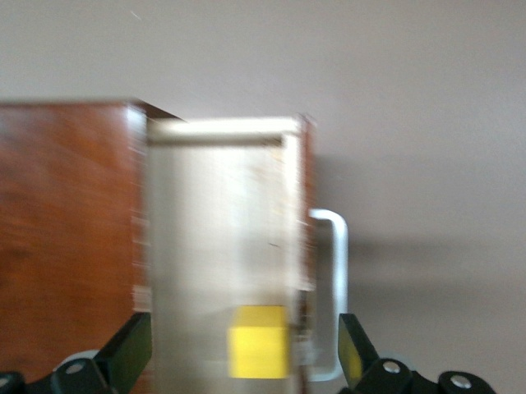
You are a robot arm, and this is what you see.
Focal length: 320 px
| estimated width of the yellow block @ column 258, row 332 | 2.1 inches |
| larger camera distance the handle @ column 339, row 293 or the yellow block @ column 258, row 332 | The handle |
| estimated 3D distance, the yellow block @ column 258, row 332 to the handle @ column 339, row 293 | 7.7 inches |
